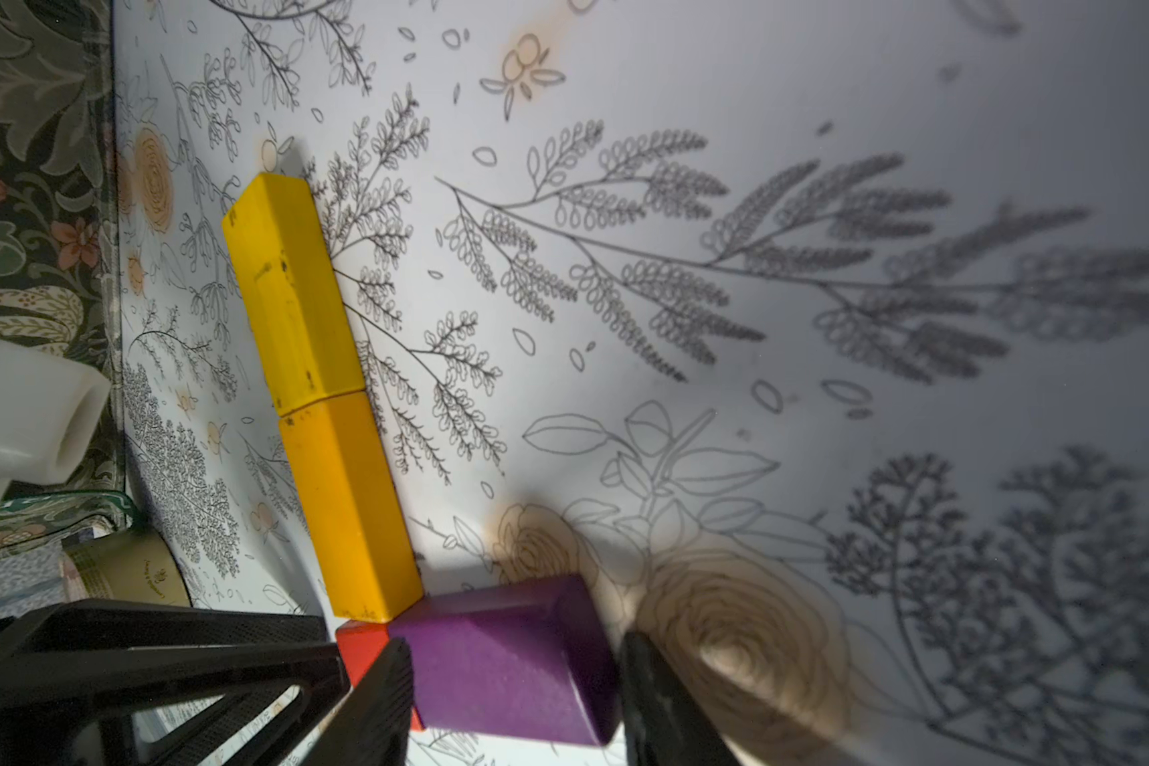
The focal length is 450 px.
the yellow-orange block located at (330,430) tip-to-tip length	6.0 centimeters.
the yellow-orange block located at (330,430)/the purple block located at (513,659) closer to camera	The purple block.
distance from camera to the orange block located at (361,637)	13.1 centimeters.
